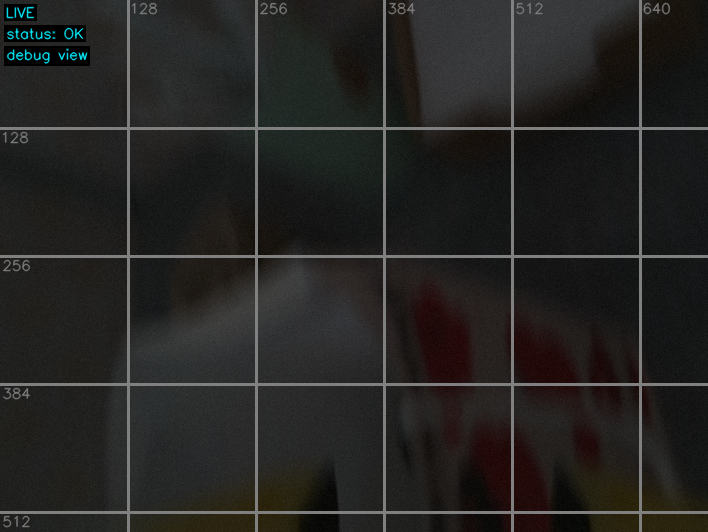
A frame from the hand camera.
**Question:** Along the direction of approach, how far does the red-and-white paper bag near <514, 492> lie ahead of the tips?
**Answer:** 3.5 inches

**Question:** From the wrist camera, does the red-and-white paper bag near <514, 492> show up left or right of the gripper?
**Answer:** Right

